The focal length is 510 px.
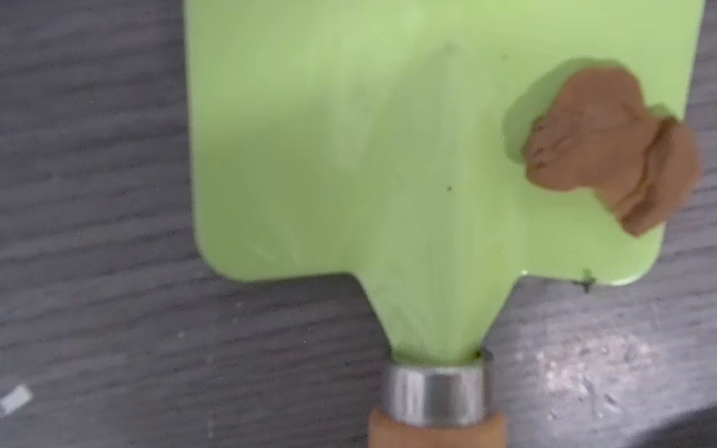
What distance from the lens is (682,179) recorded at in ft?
0.234

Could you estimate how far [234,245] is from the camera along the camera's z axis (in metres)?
0.081

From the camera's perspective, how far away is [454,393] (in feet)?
0.242

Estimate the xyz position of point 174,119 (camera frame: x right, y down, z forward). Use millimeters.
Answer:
(-26, -14, 79)

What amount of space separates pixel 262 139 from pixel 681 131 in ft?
0.204

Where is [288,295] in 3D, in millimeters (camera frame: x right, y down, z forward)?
(-11, 11, 85)

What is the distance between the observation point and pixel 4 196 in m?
0.083

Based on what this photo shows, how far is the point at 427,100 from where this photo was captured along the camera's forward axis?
75 mm

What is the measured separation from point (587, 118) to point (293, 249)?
1.91 inches

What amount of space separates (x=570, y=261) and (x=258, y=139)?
0.171 ft

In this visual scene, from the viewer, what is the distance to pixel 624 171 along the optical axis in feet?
0.240

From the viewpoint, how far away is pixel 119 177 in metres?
0.082

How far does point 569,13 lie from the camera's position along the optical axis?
7.2 cm

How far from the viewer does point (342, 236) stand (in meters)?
0.079

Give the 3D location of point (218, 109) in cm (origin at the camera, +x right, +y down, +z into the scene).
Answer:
(-2.0, -1.6, 7.7)

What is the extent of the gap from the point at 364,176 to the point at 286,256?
1.7 cm

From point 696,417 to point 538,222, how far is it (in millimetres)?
48
